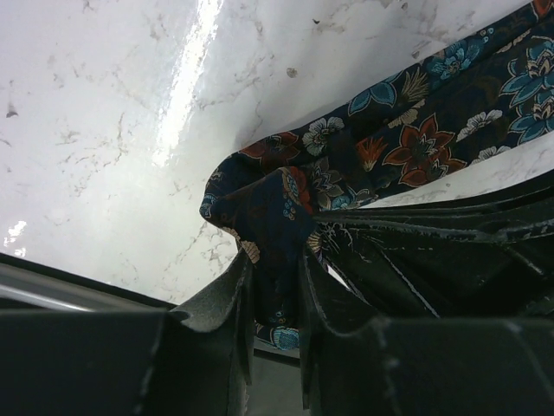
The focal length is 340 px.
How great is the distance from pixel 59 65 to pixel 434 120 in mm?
196

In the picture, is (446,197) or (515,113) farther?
(446,197)

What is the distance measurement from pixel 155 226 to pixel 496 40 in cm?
22.0

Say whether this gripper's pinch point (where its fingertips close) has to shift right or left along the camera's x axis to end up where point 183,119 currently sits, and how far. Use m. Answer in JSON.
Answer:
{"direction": "left", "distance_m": 0.053}

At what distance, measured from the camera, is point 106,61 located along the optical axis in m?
0.17

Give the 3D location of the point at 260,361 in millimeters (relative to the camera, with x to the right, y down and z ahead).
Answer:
(-18, 132, 294)

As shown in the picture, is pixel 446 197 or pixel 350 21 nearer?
pixel 350 21

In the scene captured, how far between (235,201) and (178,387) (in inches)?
3.06

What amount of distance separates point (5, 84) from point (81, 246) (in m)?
0.10

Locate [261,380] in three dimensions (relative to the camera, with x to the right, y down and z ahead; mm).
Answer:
(-18, 155, 305)

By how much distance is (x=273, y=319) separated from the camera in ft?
0.42

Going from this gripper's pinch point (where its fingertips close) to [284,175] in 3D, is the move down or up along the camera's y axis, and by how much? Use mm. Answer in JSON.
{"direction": "up", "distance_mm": 32}

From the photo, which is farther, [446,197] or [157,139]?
[446,197]

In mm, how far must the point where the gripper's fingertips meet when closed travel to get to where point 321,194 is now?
56

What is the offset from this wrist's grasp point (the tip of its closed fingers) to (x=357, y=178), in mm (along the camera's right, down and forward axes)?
(43, -36, 40)

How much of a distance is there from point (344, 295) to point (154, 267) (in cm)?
18.5

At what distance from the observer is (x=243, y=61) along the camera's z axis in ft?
0.57

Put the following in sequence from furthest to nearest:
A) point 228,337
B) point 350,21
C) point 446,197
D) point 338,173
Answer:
point 446,197 > point 338,173 > point 350,21 > point 228,337

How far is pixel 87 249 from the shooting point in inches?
9.03

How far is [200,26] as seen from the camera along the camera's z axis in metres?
0.16

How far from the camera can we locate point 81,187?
206 mm

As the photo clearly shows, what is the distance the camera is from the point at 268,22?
0.16m

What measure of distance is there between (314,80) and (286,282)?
11.0cm

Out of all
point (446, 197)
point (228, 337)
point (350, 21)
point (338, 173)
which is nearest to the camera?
point (228, 337)

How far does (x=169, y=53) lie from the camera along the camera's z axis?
17.0cm

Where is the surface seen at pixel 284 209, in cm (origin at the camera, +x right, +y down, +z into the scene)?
(0.1, 0.0, 12.4)

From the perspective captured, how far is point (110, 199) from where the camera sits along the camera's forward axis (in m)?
0.21
